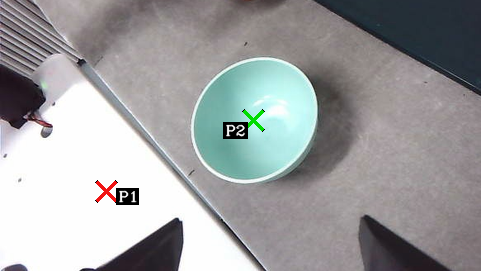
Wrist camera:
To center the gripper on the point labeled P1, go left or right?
left
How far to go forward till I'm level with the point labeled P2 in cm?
26 cm
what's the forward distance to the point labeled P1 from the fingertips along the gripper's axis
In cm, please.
27 cm
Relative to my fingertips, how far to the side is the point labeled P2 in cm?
left 2 cm
